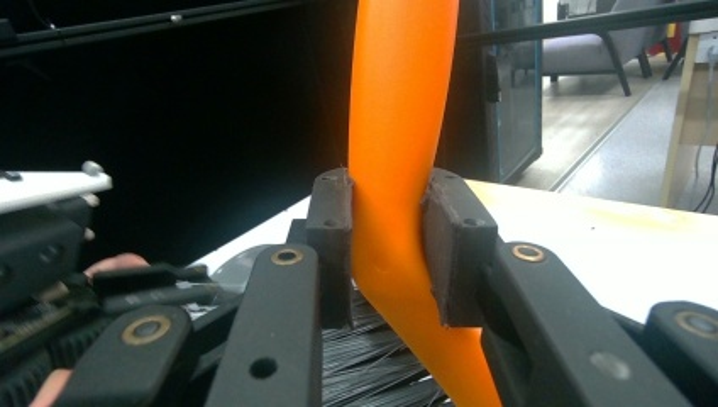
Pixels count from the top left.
point (131, 90) camera depth:
939 mm
the orange handle near (393, 170) camera depth:
93 mm
point (226, 316) camera depth:
69 mm
point (243, 122) camera depth:
1167 mm
